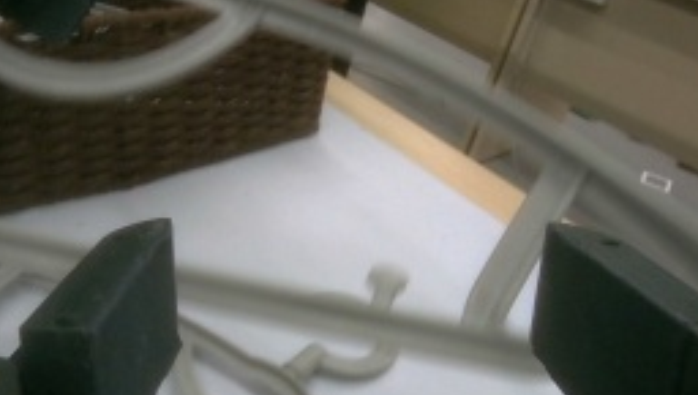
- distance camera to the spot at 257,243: 0.387 metres
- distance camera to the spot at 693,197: 2.109 metres
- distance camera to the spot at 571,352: 0.092 metres
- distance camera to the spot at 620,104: 1.612 metres
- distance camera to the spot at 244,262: 0.369 metres
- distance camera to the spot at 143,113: 0.383 metres
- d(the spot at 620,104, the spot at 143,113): 1.499 metres
